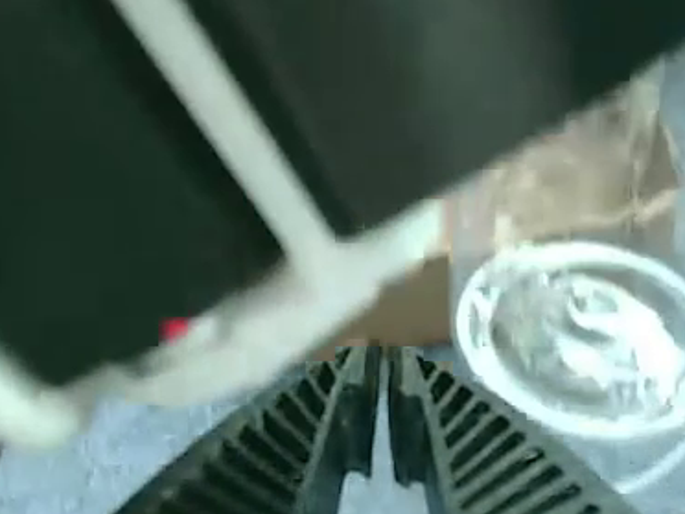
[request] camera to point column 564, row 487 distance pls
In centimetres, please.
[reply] Roughly 9.2cm.
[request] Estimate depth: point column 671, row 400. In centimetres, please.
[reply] Close to 24.9cm.
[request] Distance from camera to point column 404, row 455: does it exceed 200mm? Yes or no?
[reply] No.
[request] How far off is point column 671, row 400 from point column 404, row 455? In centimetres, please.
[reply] 16.3cm or so.
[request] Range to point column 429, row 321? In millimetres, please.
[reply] 288mm.
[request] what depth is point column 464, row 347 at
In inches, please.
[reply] Around 11.3in.
